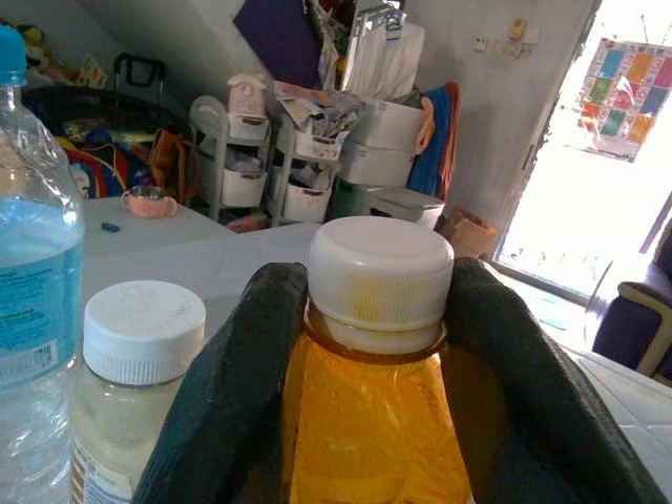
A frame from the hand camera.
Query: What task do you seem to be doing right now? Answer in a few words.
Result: Grasping a white-capped amber bottle
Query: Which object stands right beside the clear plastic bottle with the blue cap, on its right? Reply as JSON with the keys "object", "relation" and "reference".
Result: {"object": "small jar with a white lid", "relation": "next to", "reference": "clear plastic bottle with a blue cap"}
Query: From where the camera sits, does pixel <18, 42> lie nearer than pixel <137, 193>?
Result: yes
Query: Depth to pixel <652, 415>, please.
Result: 44.0cm
Query: Has pixel <454, 288> got more than 3cm of space between it and the camera?
Result: yes
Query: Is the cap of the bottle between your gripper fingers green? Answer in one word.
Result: No
Query: Work out how far the amber bottle @ <372, 421> is from the camera's viewpoint.
Result: 8.4cm
